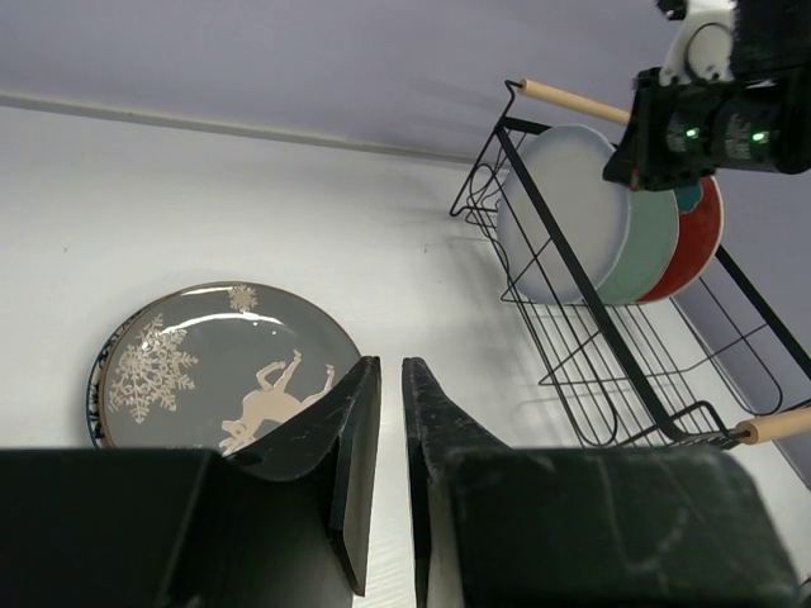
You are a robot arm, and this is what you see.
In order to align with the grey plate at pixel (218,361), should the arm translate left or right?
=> left
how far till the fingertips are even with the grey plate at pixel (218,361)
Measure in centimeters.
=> 15.1cm
